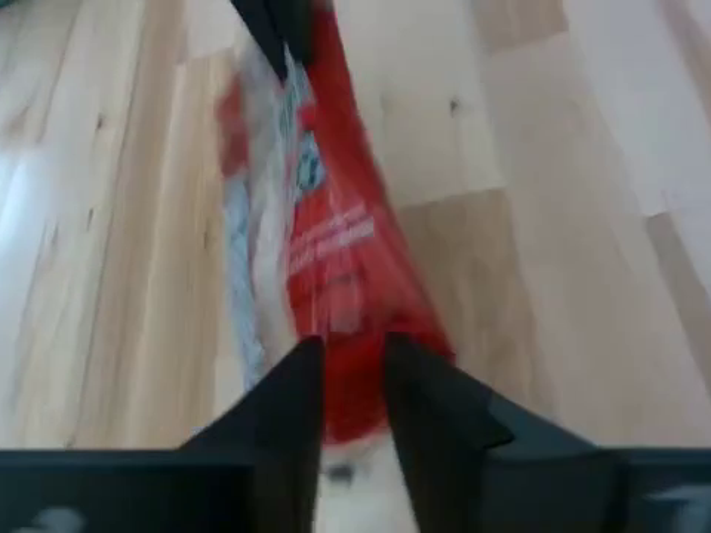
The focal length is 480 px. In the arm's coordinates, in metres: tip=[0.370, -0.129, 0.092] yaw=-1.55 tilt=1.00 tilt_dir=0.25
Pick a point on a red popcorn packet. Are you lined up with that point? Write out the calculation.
Red popcorn packet: pixel (296, 153)
Where the gripper would land if it went straight down: (350, 355)
Error right in the picture: about -0.008 m
Error up in the picture: about 0.053 m
Picture right, in the arm's axes = (cos(yaw), sin(yaw)) = (cos(-1.55), sin(-1.55)) = (0.021, -1.000)
Picture up, in the arm's axes = (-sin(yaw), cos(yaw)) = (1.000, 0.021)
Move = error right * picture right + error up * picture up = -0.008 * (0.021, -1.000) + 0.053 * (1.000, 0.021) = (0.053, 0.009) m
Goal = tip + move = (0.370, -0.129) + (0.053, 0.009) = (0.423, -0.120) m
Distance to move = sqrt(0.053^2 + 0.009^2) = 0.054 m
Lined up (within 0.02 m)? 0.054 >= 0.02, so no
